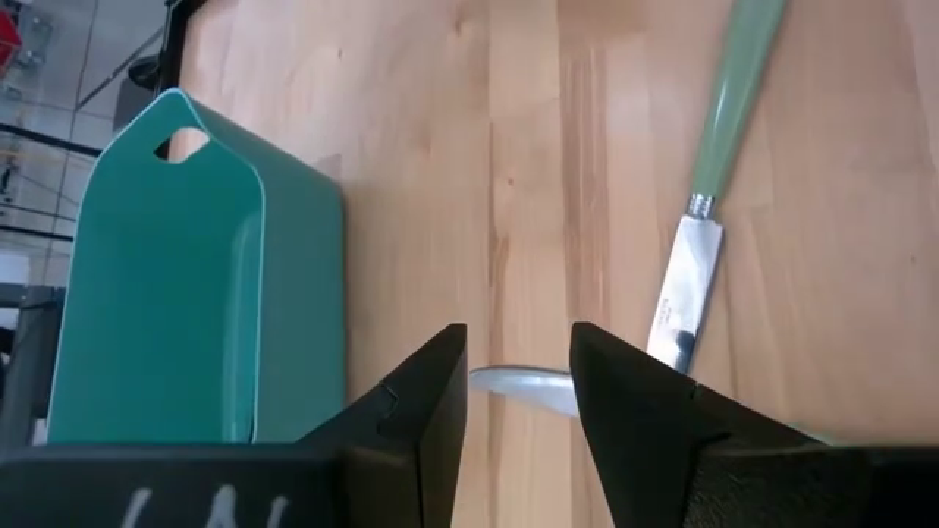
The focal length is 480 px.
> Is the silver blade located at column 699, row 235 right of the gripper or left of it?
I'm going with right.
> How much reach is still needed along the approach axis to get level with the light green-handled knife located at column 680, row 292?
Still 95 millimeters.
> How far in front of the tool tip does the silver blade located at column 699, row 235 sit along the approach axis, ignoring sideways offset?
About 102 millimeters along the axis.
> Can you confirm the jaws are lined up with the light green-handled knife located at column 680, row 292 to within 50 millimeters? (yes/no)
no
